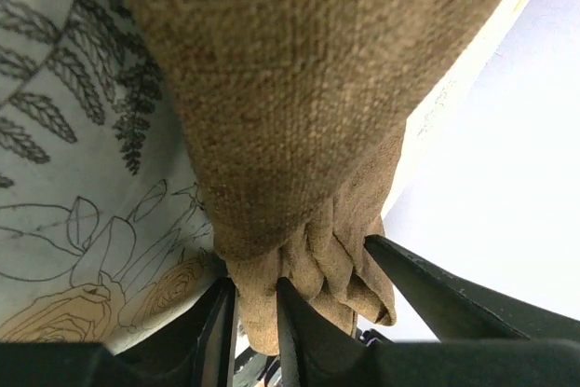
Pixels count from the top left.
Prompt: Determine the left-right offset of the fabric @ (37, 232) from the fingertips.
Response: 32 millimetres left

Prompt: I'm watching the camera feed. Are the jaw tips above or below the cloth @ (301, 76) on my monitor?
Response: below

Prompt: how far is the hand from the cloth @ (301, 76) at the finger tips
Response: roughly 105 millimetres

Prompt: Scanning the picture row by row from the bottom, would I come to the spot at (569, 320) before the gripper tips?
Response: yes

